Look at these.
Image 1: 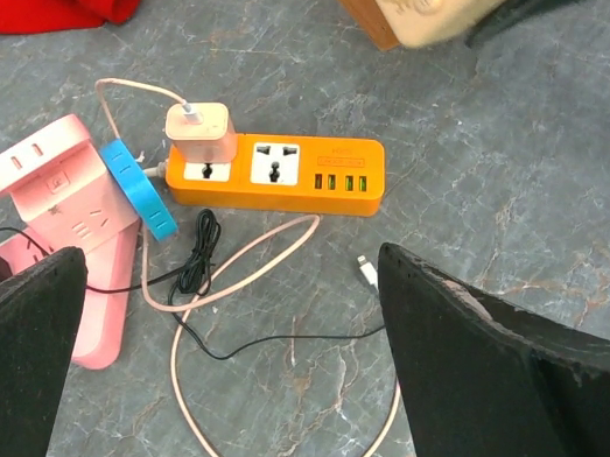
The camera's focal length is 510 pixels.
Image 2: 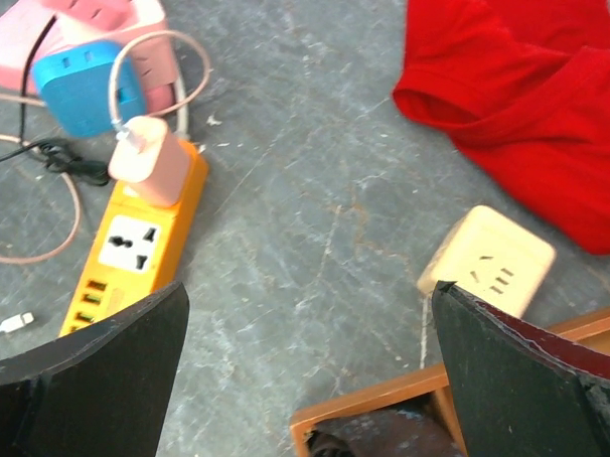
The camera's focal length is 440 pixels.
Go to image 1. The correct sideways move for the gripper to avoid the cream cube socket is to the right.
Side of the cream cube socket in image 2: right.
